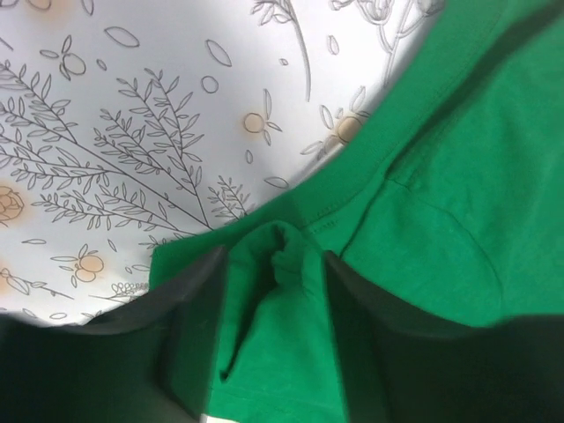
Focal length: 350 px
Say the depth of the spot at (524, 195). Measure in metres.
about 0.174 meters
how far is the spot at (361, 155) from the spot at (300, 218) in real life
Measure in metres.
about 0.039 meters
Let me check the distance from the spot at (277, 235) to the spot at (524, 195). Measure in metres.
about 0.128 meters
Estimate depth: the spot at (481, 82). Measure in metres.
about 0.135 meters
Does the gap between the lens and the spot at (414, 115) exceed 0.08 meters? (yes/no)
yes
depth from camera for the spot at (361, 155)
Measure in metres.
about 0.151 meters
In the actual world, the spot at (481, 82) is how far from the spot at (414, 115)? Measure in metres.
about 0.027 meters
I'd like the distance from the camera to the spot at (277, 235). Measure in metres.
about 0.158 meters
